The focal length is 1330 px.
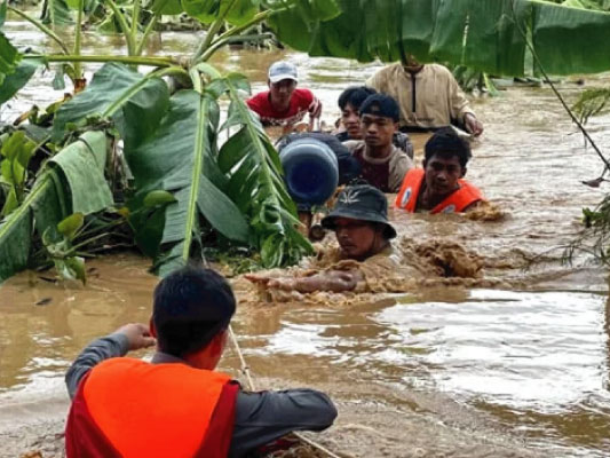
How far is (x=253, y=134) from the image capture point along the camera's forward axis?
8.43m

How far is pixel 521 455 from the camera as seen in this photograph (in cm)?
496

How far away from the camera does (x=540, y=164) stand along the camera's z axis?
471 inches

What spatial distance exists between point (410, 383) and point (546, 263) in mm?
2608

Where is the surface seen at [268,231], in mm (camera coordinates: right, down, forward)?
(-219, 17, 7984)

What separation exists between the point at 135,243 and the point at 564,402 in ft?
11.7

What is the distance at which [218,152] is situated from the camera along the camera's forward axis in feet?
28.4

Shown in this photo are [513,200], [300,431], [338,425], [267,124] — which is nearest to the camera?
[300,431]

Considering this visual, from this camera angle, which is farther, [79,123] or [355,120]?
[355,120]

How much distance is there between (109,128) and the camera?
8.26 meters

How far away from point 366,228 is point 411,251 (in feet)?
1.85

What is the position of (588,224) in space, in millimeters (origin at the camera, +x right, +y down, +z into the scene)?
(1914, -27, 8959)

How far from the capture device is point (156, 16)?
9.02 metres

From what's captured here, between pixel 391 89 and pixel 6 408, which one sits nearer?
pixel 6 408

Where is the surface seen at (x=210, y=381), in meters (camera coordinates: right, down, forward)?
(-0.27, 0.44, 3.83)

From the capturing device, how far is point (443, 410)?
5.50 m

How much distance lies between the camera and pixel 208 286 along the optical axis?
389 cm

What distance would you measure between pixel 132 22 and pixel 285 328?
3.51 metres

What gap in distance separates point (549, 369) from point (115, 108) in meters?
3.37

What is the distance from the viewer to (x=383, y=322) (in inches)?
274

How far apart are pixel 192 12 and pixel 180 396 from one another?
543 centimetres

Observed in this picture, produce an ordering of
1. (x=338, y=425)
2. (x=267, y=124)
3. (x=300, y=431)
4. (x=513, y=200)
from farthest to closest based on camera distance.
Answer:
1. (x=267, y=124)
2. (x=513, y=200)
3. (x=338, y=425)
4. (x=300, y=431)

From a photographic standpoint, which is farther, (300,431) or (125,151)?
(125,151)
